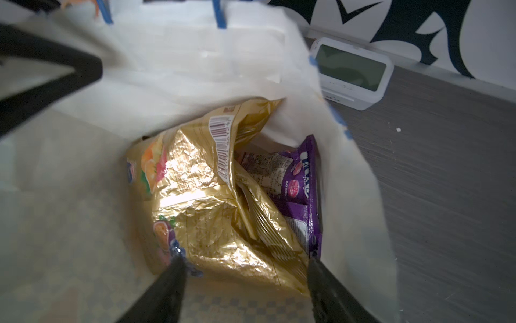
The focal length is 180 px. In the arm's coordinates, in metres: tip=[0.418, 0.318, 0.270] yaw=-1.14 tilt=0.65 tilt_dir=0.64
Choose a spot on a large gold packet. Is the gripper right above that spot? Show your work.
Large gold packet: pixel (207, 216)
Spot straight below the gripper: (262, 238)
Offset right in the image ≈ -0.048 m
Offset up in the image ≈ 0.017 m
Image right, in the arm's axes = (cos(yaw), sin(yaw)) = (cos(-1.14), sin(-1.14)) = (0.418, -0.909)
Image up, in the arm's axes = (-sin(yaw), cos(yaw)) = (0.909, 0.418)
Move = offset right × image right + offset up × image up = -0.048 × (0.418, -0.909) + 0.017 × (0.909, 0.418) = (-0.005, 0.051) m
Target = tip + move = (0.418, 0.318) + (-0.005, 0.051) = (0.413, 0.369) m
Length of the move = √((-0.005)² + 0.051²) = 0.051 m
Lined up (within 0.02 m)? 0.051 ≥ 0.02, so no
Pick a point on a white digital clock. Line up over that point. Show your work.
White digital clock: pixel (355, 71)
Spot straight below the gripper: (262, 238)
Offset right in the image ≈ 0.147 m
Offset up in the image ≈ 0.227 m
Image right, in the arm's axes = (cos(yaw), sin(yaw)) = (cos(-1.14), sin(-1.14)) = (0.418, -0.909)
Image up, in the arm's axes = (-sin(yaw), cos(yaw)) = (0.909, 0.418)
Move = offset right × image right + offset up × image up = 0.147 × (0.418, -0.909) + 0.227 × (0.909, 0.418) = (0.268, -0.039) m
Target = tip + move = (0.418, 0.318) + (0.268, -0.039) = (0.686, 0.279) m
Length of the move = √(0.268² + (-0.039)²) = 0.271 m
Already lined up (within 0.02 m)? 0.271 ≥ 0.02, so no
